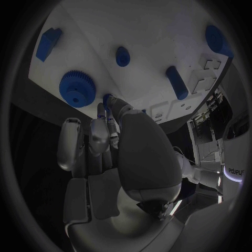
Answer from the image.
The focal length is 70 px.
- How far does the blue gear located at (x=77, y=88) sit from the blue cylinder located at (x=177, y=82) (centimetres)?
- 13.2 cm
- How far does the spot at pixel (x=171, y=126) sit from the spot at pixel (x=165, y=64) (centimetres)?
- 43.0 cm
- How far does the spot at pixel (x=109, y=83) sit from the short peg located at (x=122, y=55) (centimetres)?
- 6.1 cm
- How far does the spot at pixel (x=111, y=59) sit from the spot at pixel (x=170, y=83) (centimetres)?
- 9.8 cm
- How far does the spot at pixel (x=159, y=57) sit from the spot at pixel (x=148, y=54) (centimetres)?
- 1.4 cm
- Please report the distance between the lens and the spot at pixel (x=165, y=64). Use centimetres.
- 6.9 cm
